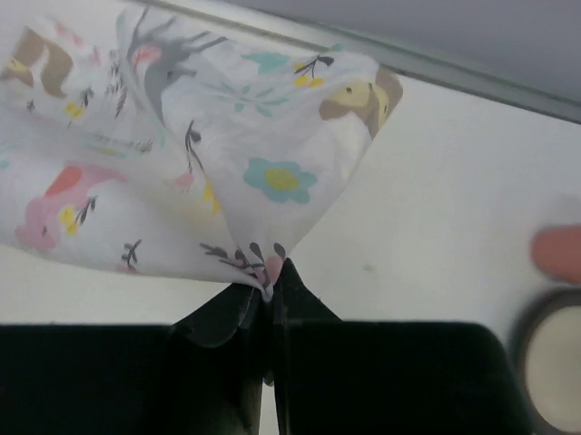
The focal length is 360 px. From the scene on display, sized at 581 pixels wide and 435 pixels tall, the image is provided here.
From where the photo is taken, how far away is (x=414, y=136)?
17.48 inches

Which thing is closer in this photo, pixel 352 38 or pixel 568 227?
pixel 352 38

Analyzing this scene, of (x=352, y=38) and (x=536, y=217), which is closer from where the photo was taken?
(x=352, y=38)

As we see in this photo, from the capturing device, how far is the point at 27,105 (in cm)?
34.8

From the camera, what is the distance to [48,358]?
0.032 meters

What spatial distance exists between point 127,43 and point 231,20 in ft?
0.385

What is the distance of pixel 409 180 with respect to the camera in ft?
1.448

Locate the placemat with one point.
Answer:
[200,136]

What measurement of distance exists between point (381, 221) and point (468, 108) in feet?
0.639

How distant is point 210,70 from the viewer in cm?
36.8

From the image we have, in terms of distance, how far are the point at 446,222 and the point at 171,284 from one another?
0.343 meters

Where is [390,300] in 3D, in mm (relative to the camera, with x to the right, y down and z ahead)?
(127, 95, 434)

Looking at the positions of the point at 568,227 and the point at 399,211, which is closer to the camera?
the point at 399,211

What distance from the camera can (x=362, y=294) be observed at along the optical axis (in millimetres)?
427

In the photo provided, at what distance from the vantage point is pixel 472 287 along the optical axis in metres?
0.457

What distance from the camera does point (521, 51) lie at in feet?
1.284

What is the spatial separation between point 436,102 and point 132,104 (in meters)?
0.361

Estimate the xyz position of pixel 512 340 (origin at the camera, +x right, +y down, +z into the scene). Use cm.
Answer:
(30.1, 15.7, 46.8)
